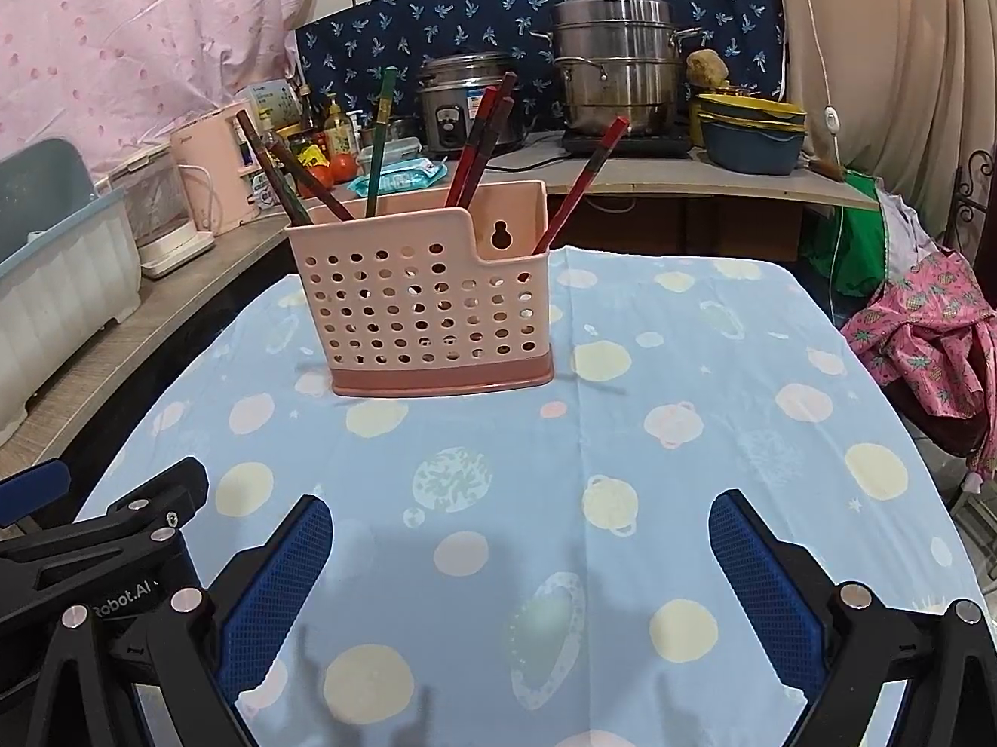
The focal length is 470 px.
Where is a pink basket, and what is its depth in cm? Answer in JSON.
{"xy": [428, 300], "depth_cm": 32.2}
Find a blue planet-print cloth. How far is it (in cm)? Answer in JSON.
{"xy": [520, 647], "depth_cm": 19.9}
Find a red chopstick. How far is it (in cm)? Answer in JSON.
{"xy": [617, 130], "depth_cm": 23.3}
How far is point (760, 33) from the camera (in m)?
0.877
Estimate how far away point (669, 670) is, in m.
0.179
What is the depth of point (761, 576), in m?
0.073
